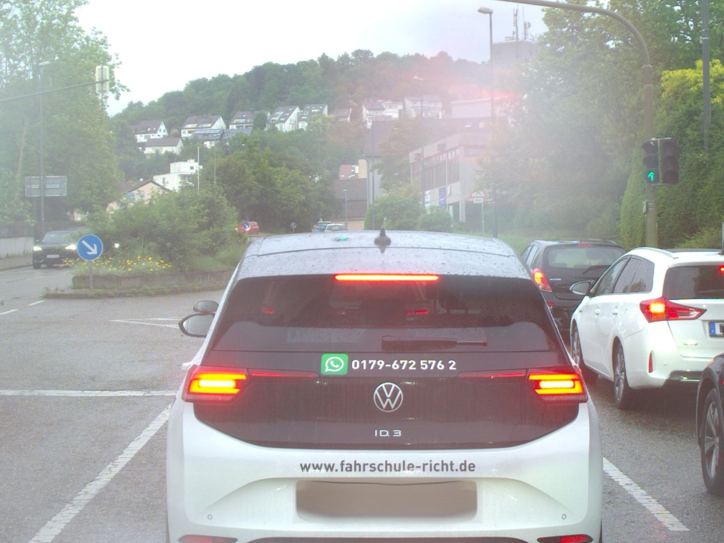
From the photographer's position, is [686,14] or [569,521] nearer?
[569,521]

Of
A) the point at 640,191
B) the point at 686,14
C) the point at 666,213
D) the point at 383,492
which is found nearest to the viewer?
the point at 383,492

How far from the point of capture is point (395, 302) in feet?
19.0

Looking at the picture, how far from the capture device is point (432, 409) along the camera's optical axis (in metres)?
5.80

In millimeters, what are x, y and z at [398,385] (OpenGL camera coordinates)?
(138, -424, -5809)

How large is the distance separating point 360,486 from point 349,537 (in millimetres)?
192

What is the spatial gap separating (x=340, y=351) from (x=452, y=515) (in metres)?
0.73

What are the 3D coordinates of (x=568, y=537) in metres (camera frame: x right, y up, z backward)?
(0.77, -0.99, -5.78)

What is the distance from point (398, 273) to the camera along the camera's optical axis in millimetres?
5768

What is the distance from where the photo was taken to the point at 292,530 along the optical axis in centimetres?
573

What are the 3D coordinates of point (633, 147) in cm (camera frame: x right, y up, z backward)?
(777, 352, -4448)

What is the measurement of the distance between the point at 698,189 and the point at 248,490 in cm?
2759

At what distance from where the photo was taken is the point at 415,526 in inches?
225

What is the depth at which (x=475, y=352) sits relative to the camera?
18.9 feet

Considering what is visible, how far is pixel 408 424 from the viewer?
5768mm

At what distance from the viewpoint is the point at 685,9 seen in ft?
185

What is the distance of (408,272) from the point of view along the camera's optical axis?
5.72 meters

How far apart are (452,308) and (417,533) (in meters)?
0.84

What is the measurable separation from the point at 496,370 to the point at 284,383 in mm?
802

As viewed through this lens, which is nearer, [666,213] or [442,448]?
[442,448]

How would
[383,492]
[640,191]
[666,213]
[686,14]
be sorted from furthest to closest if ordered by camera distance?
[686,14]
[640,191]
[666,213]
[383,492]

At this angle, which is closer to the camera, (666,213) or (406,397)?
(406,397)

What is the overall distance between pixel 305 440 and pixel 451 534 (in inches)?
25.2
